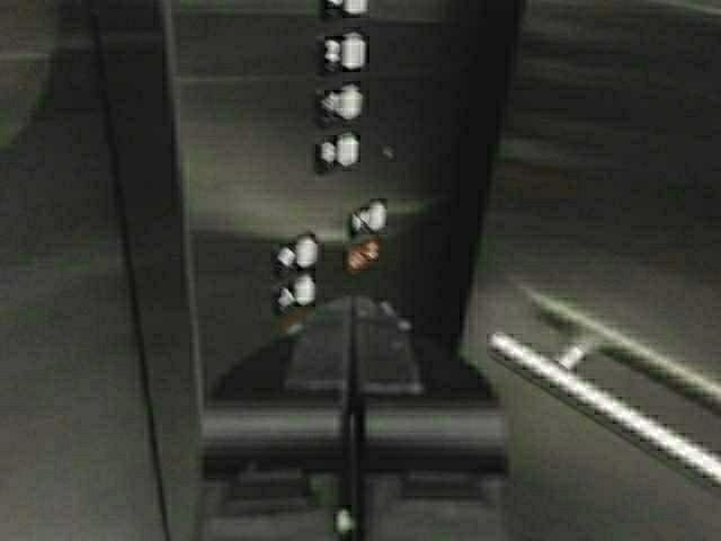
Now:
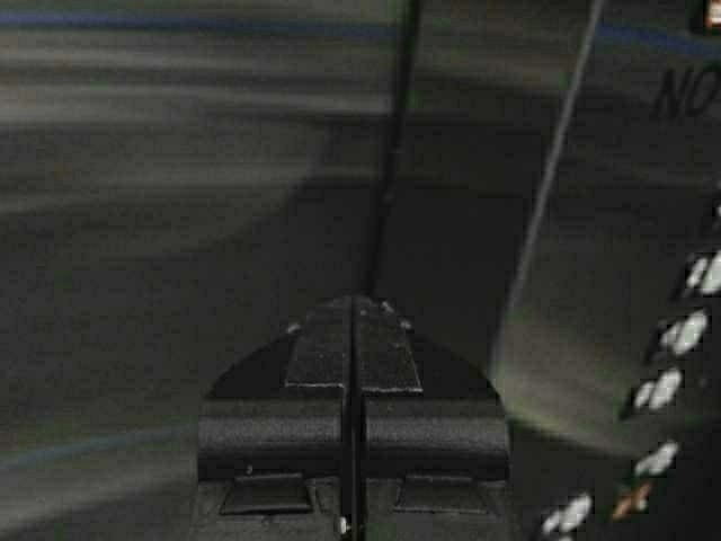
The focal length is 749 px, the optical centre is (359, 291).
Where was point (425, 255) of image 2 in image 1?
[119, 44]
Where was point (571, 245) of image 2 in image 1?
[203, 17]
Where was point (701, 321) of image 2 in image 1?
[357, 96]
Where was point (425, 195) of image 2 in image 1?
out of view
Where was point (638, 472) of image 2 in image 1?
[357, 226]
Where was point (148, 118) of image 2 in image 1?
out of view
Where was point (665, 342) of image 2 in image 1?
[328, 107]
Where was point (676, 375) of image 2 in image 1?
[353, 141]
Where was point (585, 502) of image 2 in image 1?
[310, 241]
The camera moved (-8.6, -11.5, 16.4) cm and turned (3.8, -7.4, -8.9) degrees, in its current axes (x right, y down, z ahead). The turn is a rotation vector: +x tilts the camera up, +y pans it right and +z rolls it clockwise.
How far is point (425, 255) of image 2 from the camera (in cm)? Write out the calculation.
In image 1: (119, 44)
Lens distortion: small
Without the rotation = (119, 44) rotated by (-3.8, 7.4, 8.9) degrees = (260, 79)
Parallax in y = 79 − 255 = -176 px
Pixels from centre = 79 − 291 = -212 px
Depth = (focal length × move down − pixels from centre × move ahead) / parallax = (749 × (-11.5) − (-212) × 16.4) / (-176) = (-8613.5 − (-3476.8)) / (-176) = -5136.7 / (-176) = 29.2 cm
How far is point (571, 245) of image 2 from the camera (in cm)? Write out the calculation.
In image 1: (203, 17)
Lens distortion: small
Without the rotation = (203, 17) rotated by (-3.8, 7.4, 8.9) degrees = (342, 63)
Parallax in x = 342 − 571 = -229 px
Pixels from centre = 342 − 359 = -17 px
Depth = (focal length × move right − pixels from centre × move ahead) / parallax = (749 × (-8.6) − (-17) × 16.4) / (-229) = (-6441.4 − (-278.8)) / (-229) = -6162.6 / (-229) = 26.9 cm
